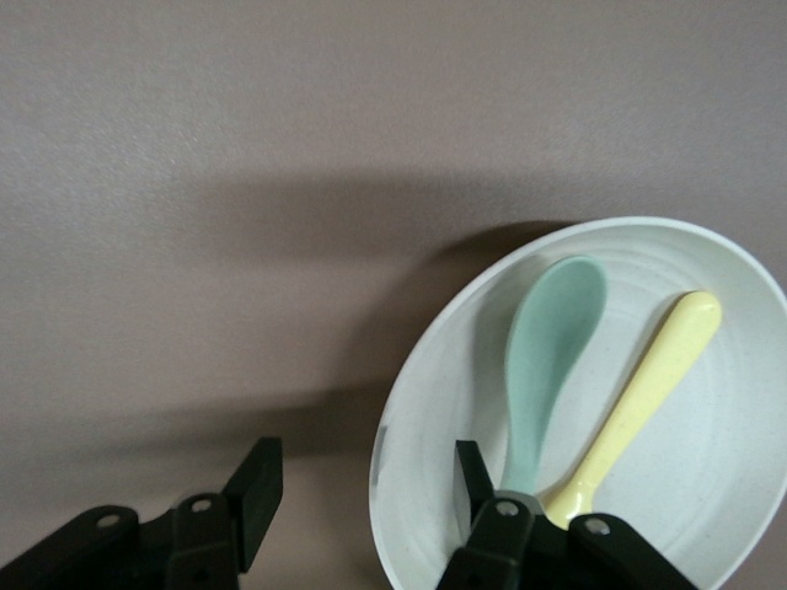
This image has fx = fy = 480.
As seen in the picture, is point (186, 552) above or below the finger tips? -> below
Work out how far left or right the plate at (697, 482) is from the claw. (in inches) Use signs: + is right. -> 6.3
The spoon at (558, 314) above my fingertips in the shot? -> yes
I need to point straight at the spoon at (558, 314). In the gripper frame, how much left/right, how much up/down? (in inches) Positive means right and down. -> (2.8, -2.2)
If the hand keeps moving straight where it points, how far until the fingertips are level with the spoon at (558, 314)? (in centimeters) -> 1.9
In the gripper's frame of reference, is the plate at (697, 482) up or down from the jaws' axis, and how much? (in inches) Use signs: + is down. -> 1.4
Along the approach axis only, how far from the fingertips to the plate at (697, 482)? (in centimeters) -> 6.9
